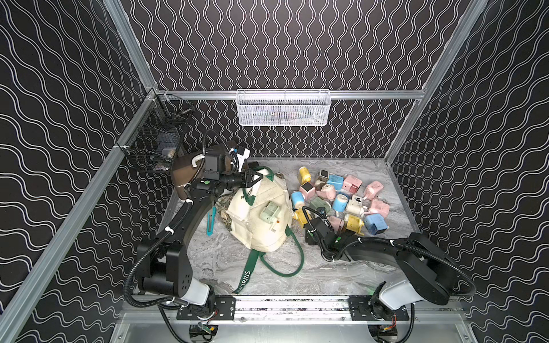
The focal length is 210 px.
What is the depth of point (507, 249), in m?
0.599
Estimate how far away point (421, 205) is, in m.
0.983
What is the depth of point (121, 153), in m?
0.714
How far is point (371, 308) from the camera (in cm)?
73.5
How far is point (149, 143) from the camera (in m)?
0.945
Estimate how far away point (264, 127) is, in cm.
112.4
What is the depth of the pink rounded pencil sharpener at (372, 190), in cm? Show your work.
Endpoints: (363, 199), (380, 182)
Real size ≈ 10.9 cm
Size in pixels = √((380 - 363)² + (199 - 182)²) = 24 px
Depth = focal length · real size / size in pixels = 210 · 10.9 / 24 = 95.4 cm
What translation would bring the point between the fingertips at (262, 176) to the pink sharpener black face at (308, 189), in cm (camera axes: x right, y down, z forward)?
20.1, 5.6, 19.2
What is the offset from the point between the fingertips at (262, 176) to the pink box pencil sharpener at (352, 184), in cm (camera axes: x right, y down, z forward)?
42.7, 3.2, 24.9
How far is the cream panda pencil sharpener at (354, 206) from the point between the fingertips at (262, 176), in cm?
46.7
